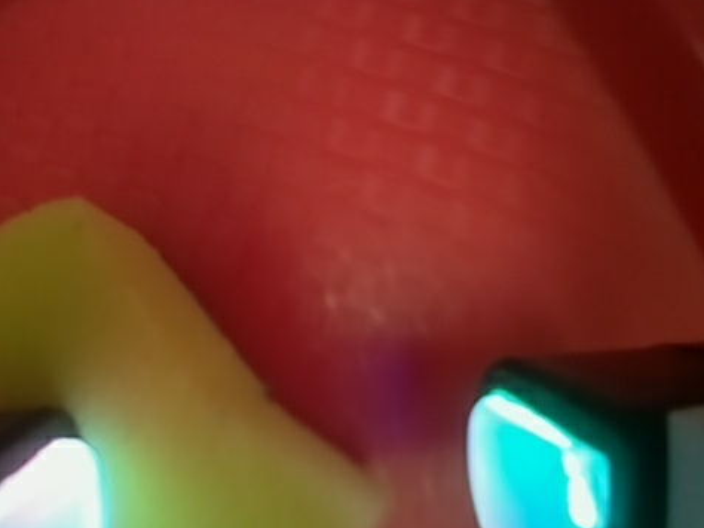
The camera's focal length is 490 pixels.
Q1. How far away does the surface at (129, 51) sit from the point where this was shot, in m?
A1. About 0.098 m.

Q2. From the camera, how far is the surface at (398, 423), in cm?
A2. About 9.7 cm.

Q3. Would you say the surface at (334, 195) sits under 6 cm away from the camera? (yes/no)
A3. No.

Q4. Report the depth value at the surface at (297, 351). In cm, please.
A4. About 9.5 cm.

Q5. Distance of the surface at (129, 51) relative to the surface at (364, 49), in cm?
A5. About 5.0 cm.

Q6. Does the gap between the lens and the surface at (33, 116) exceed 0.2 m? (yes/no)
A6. No.

